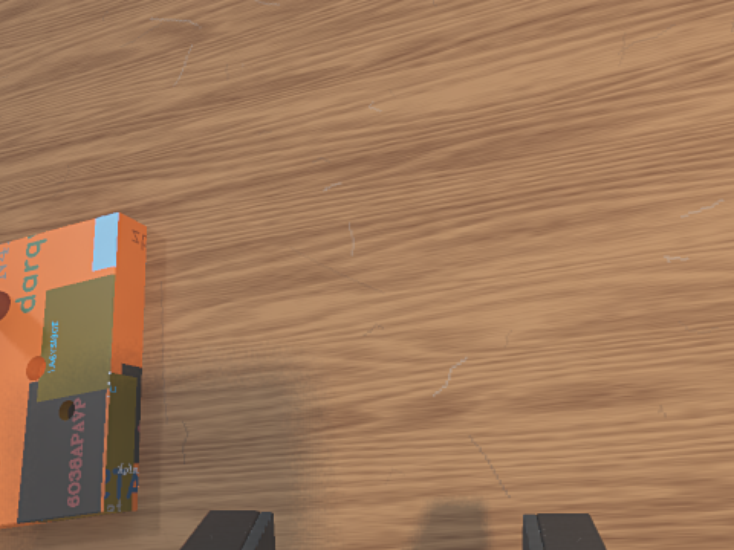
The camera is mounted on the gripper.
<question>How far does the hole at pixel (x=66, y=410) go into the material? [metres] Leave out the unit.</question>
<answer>0.004</answer>
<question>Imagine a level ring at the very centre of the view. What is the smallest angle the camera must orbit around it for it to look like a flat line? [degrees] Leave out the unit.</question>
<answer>61</answer>
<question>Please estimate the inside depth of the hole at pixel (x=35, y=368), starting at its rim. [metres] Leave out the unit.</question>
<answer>0.006</answer>
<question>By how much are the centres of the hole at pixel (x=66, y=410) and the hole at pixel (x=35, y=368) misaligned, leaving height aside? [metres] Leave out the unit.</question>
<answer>0.023</answer>
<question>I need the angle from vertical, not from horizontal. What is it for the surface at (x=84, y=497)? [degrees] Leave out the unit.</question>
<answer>90</answer>
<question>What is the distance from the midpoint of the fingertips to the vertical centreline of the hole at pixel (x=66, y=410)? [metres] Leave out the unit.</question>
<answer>0.145</answer>
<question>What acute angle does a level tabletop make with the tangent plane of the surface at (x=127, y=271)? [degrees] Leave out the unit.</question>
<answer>90</answer>
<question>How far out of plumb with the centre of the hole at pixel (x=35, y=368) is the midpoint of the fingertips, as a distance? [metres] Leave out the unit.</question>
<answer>0.165</answer>
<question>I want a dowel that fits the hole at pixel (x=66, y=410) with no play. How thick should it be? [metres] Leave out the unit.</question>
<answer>0.007</answer>
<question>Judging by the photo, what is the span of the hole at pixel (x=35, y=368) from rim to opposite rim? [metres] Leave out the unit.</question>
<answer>0.009</answer>
